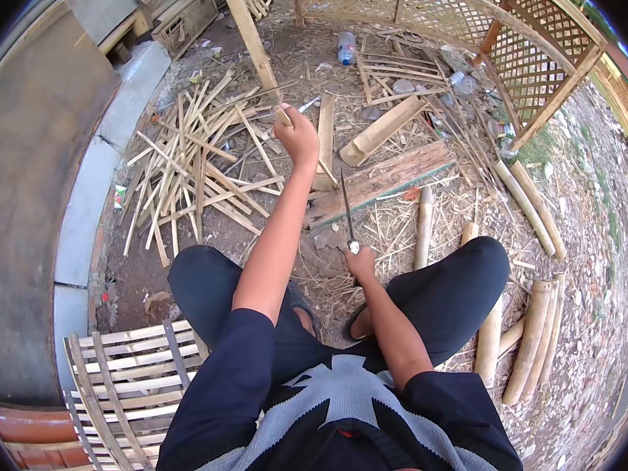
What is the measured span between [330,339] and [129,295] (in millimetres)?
794

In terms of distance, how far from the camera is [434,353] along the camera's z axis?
0.394 m

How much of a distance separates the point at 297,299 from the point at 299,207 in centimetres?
40.7

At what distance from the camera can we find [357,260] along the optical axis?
0.601 meters

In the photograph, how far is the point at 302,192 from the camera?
38.3 cm

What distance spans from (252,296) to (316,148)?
0.846 ft

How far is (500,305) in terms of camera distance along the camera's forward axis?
63.8 centimetres

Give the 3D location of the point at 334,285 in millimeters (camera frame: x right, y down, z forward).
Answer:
(66, 163, 772)

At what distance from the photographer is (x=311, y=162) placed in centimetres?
39.0

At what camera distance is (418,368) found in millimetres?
338

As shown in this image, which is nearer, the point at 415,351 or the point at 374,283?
the point at 415,351

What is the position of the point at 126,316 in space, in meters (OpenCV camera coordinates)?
(-0.765, 0.322, 0.723)

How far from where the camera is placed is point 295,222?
1.239 ft

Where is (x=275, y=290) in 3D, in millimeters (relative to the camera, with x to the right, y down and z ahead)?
(-57, 81, 349)

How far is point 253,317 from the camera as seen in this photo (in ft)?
1.004

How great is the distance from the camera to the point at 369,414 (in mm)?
245

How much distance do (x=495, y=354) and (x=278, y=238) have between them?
84.1 centimetres

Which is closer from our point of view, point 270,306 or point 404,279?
point 270,306

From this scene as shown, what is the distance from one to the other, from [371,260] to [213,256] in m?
0.391

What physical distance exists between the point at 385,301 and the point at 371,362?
0.135 m
